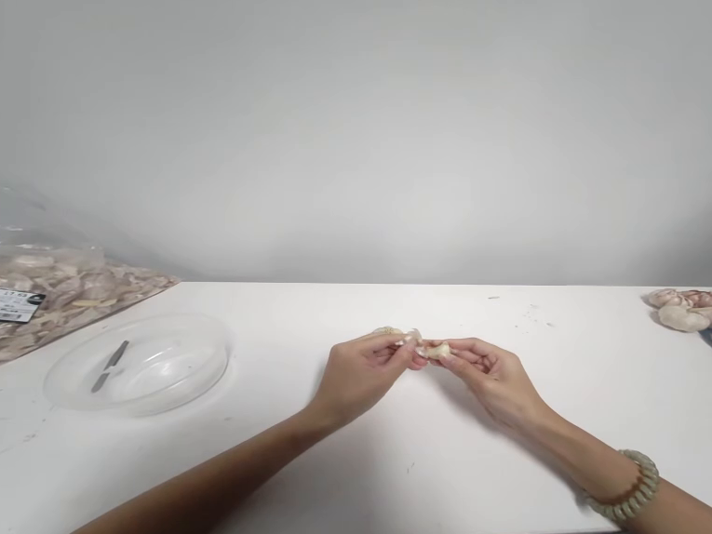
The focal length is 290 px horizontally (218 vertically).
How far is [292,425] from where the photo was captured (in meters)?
0.24

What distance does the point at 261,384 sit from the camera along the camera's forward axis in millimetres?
344

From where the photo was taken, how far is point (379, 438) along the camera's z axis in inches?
10.50

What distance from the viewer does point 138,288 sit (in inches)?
19.88

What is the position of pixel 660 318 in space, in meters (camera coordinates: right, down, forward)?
(0.481, 0.108, 0.380)

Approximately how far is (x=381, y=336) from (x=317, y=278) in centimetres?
34.4

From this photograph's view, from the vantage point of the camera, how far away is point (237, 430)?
29.7cm

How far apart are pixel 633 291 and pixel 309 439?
60.1 centimetres

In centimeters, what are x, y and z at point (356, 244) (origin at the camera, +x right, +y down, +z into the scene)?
(0.6, -6.3, 63.8)

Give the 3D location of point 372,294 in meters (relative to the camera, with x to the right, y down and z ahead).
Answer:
(0.031, 0.061, 0.489)

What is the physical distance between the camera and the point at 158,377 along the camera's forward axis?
37.4cm

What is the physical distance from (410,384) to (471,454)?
10.2 cm

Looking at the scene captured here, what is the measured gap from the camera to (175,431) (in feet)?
0.99

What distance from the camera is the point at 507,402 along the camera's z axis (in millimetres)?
219

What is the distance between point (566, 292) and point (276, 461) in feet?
1.69

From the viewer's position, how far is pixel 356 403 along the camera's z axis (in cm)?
24.2

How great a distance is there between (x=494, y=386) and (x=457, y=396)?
87 mm

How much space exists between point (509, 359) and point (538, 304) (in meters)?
0.26
